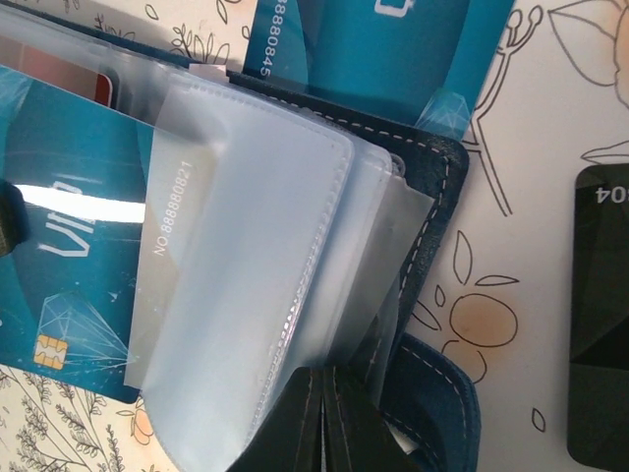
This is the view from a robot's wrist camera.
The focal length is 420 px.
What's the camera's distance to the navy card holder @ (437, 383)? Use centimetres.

approx. 8.5 centimetres

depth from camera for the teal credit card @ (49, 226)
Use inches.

approx. 4.2 inches

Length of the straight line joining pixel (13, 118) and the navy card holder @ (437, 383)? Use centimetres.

approx. 11.1 centimetres

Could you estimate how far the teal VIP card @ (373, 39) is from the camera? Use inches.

approx. 3.3 inches

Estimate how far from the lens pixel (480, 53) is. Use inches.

approx. 3.0 inches

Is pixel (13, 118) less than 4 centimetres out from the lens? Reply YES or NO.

NO

